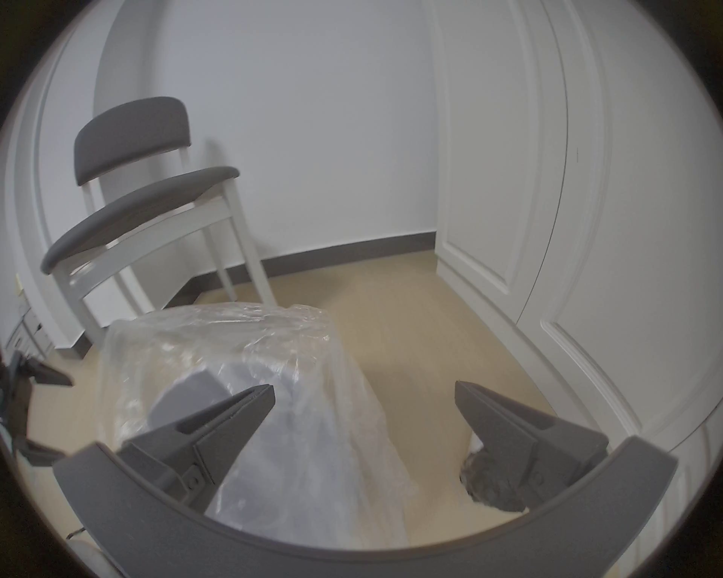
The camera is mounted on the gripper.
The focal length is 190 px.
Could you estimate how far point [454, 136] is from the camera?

about 0.403 m

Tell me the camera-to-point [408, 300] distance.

about 0.614 m

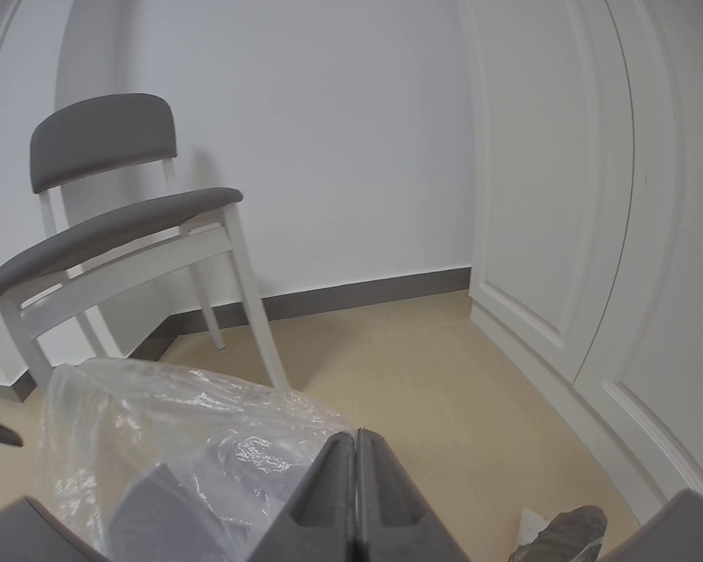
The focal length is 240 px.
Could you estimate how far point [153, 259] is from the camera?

about 0.259 m

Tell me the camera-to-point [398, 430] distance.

about 0.387 m

